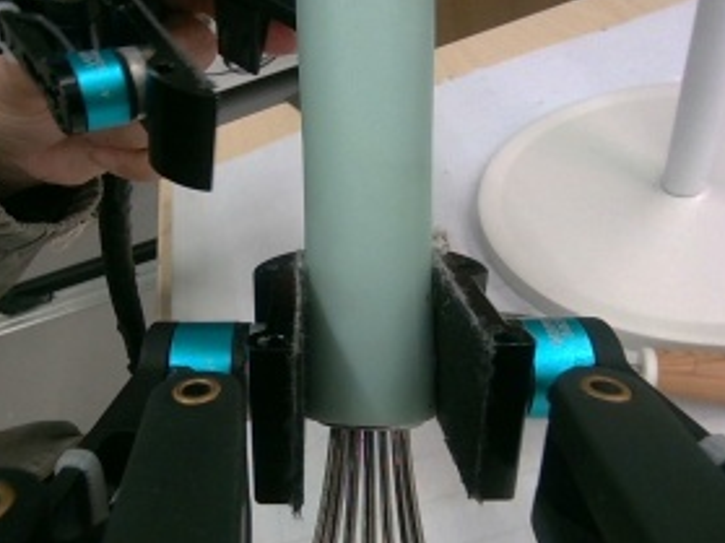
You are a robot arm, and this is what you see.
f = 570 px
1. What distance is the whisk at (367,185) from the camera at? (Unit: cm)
8.8 cm
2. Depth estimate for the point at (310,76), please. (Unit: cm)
9.1 cm
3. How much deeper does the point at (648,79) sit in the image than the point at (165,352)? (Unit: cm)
33.5 cm
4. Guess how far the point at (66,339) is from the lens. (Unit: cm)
132.8 cm
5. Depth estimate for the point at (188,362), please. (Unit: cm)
7.8 cm
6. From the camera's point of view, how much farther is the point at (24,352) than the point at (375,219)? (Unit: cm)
124.0 cm
